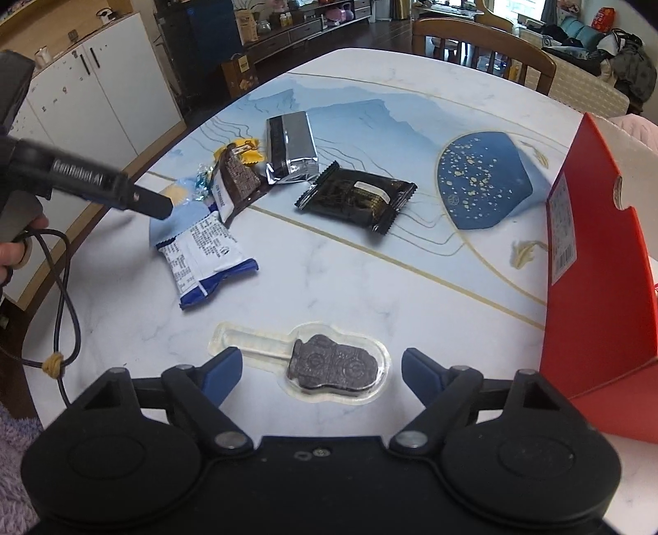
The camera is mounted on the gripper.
1. Need depth of point x=492, y=519 from the camera. (Unit: cm)
3.3
2. Need depth of point x=152, y=244 from the camera. (Unit: cm)
23.4
3. Need depth of point x=253, y=231 from the camera. (Unit: cm)
24.9
4. Need depth of point x=341, y=101 from the camera. (Unit: cm)
35.5
